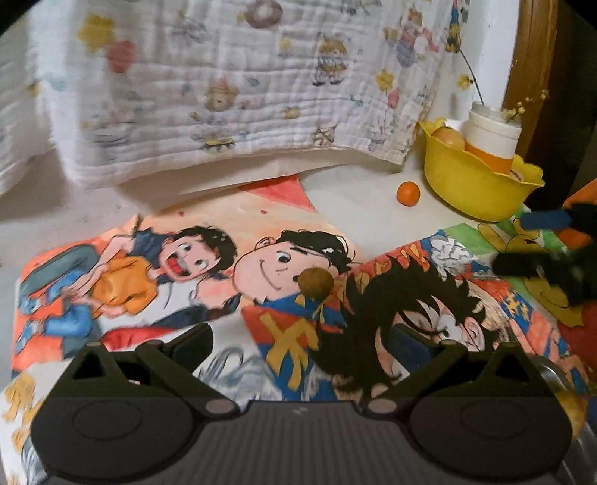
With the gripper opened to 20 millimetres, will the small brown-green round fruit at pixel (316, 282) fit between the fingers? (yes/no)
No

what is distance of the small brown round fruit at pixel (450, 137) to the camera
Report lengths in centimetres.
Approximately 32.8 centimetres

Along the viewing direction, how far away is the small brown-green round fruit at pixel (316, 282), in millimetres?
Approximately 230 millimetres

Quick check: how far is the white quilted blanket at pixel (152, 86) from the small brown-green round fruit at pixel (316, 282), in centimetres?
Approximately 21.3 centimetres

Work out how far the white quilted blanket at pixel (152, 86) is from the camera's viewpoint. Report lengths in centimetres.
Approximately 16.4 centimetres

